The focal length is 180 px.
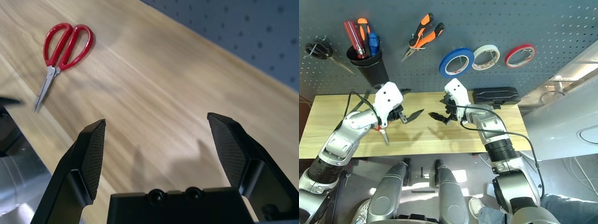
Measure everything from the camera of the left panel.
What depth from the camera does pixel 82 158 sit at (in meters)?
0.09

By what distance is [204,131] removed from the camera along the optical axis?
214mm

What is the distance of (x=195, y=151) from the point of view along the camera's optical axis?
0.21 meters

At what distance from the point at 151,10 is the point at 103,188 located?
0.872ft

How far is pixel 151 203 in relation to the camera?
0.208 feet

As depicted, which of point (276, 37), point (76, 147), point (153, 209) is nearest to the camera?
point (153, 209)

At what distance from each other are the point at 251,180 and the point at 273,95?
16.6 centimetres

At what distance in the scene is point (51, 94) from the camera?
27.6 cm

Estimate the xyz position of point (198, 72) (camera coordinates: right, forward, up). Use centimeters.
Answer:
(6.6, 23.7, 5.1)

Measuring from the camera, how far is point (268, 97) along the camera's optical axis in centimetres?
20.9

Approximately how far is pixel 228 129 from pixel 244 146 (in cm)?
1.6

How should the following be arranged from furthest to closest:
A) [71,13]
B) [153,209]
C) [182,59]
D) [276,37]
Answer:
[71,13] → [182,59] → [276,37] → [153,209]

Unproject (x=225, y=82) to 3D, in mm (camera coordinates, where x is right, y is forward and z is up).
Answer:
(96, 226, 36)

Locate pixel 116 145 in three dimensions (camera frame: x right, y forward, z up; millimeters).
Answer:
(-39, 234, -43)

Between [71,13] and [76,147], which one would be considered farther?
[71,13]

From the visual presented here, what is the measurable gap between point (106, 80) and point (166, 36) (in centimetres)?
10.7

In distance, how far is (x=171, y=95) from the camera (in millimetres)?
236

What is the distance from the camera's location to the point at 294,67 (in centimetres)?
18.1

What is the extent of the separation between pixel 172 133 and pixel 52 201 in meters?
0.17

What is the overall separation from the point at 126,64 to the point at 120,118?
0.08 m

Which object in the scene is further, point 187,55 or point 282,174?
point 187,55

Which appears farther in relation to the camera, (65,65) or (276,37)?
(65,65)

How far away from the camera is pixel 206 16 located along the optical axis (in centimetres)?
21.8
